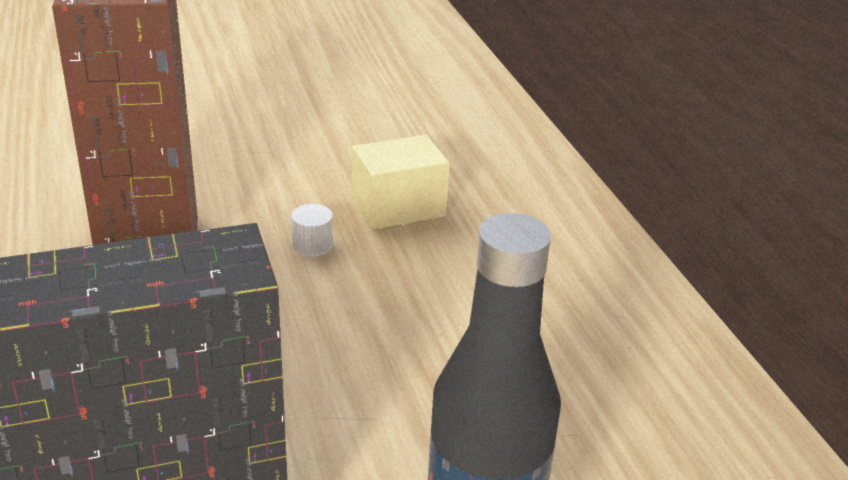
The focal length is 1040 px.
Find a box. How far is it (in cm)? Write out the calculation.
Pixel: (128, 115)
Edge pixels: (72, 122), (186, 111)
Size in the image = sqrt((186 - 72)**2 + (122 - 111)**2) = 115 px
Actual size ~ 7.6 cm
Depth = focal length * actual size / size in the image = 1040 * 7.6 / 115 = 68.7 cm
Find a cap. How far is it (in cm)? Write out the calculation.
Pixel: (312, 230)
Edge pixels: (312, 204), (312, 255)
Size in the image = 255 - 204 = 51 px
Actual size ~ 4.0 cm
Depth = focal length * actual size / size in the image = 1040 * 4.0 / 51 = 81.6 cm
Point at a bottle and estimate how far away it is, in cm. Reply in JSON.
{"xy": [499, 366], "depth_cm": 45.2}
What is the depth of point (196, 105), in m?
1.007
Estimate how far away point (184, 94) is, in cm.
76.9
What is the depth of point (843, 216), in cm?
214.5
